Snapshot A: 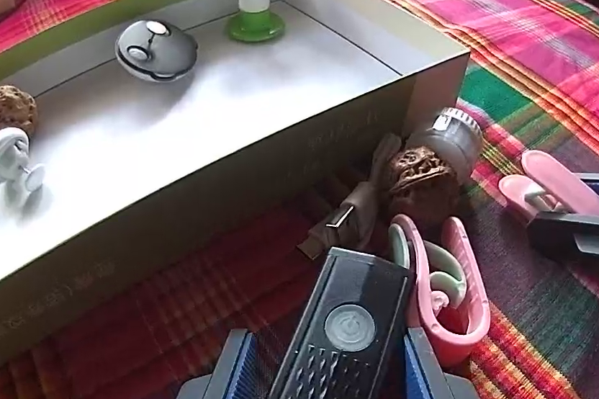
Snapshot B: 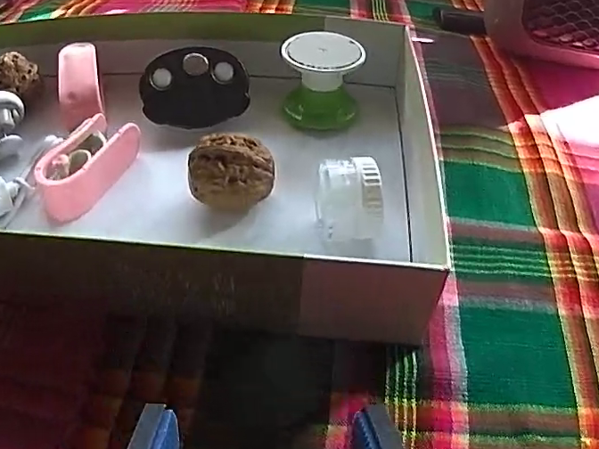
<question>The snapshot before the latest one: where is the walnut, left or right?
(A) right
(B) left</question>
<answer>A</answer>
